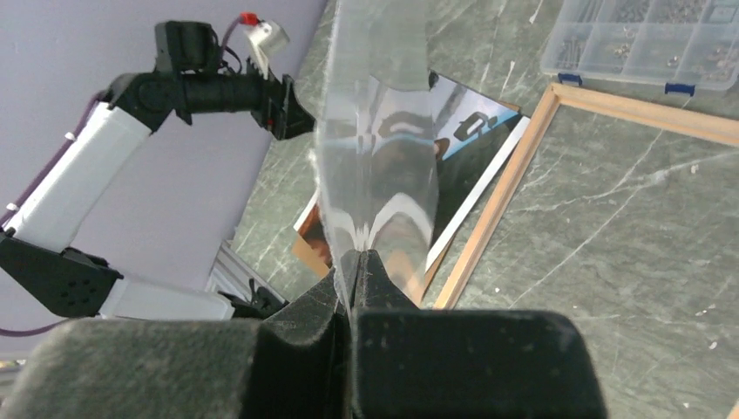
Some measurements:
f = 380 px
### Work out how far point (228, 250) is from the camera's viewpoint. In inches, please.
approx. 36.1 inches

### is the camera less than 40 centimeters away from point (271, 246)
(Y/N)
N

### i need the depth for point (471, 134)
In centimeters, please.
approx. 58.8 centimeters

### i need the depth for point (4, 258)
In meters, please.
approx. 0.396 meters

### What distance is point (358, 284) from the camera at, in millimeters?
approx. 102 millimeters

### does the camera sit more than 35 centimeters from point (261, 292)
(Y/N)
Y

